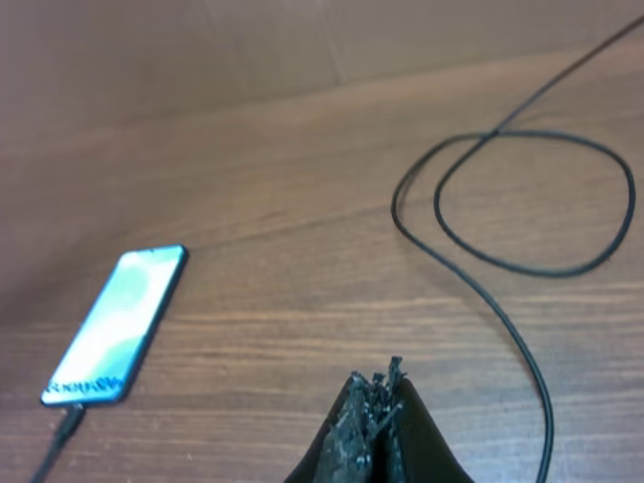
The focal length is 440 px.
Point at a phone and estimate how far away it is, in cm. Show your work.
Position in the image: (101, 362)
Edge pixels: (78, 403), (168, 246)
Size in pixels = sqrt((168 - 78)^2 + (403 - 246)^2) = 181 px
Physical size: about 16.0 cm
Distance from the camera = focal length * physical size / size in pixels = 440 * 16.0 / 181 = 38.9 cm
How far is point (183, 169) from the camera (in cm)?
55.8
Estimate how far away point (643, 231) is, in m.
0.348
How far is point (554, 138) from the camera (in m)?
0.448
